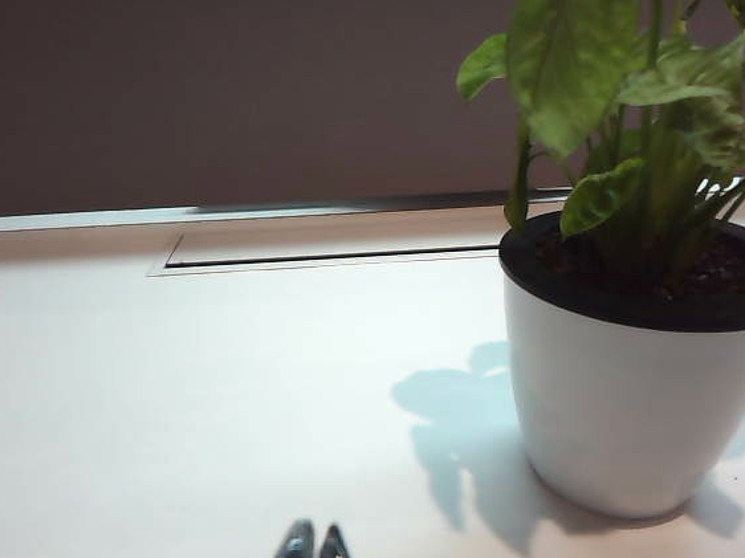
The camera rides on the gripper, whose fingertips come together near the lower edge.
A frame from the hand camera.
Does the plant pot near <631, 385> sit on the left-hand side of the gripper in this picture? (Y/N)
N.
How far is the plant pot near <631, 385> beyond where the jaws currently end, along the gripper axis? A rough figure will do.
14 centimeters.
